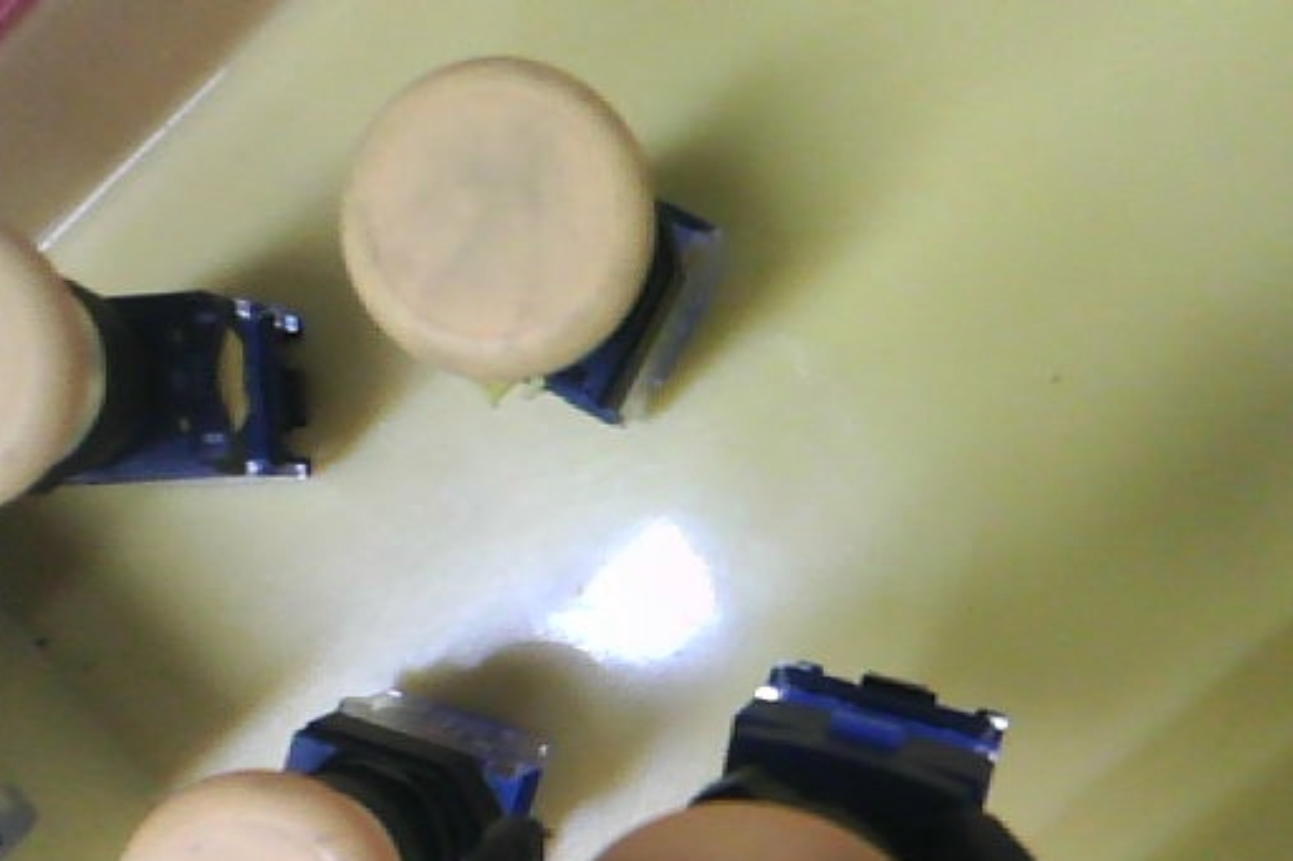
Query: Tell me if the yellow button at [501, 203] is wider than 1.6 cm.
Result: Yes.
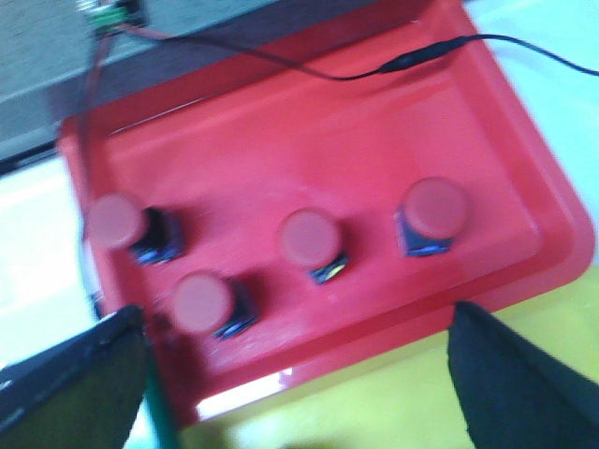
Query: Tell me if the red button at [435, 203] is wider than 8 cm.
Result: No.
